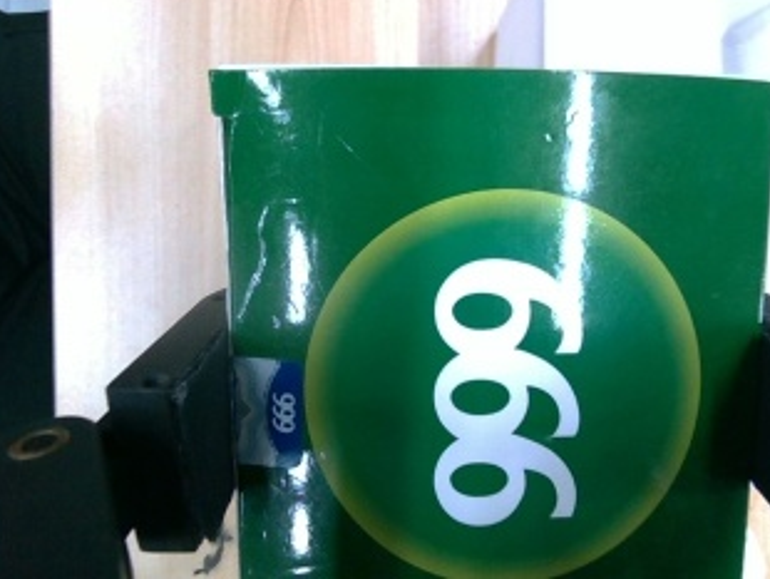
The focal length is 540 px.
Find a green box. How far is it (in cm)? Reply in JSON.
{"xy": [500, 224], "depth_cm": 7.4}
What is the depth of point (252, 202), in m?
0.073
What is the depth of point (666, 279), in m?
0.076
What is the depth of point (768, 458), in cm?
7.8
